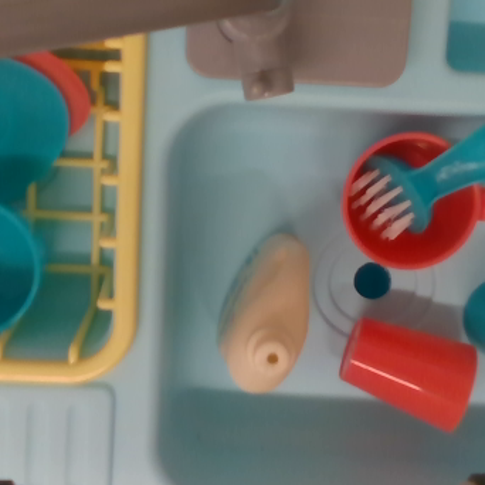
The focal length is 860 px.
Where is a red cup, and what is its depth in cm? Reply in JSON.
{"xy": [419, 372], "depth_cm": 38.5}
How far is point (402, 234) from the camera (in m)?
0.391
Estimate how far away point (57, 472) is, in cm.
35.7
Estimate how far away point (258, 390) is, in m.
0.331
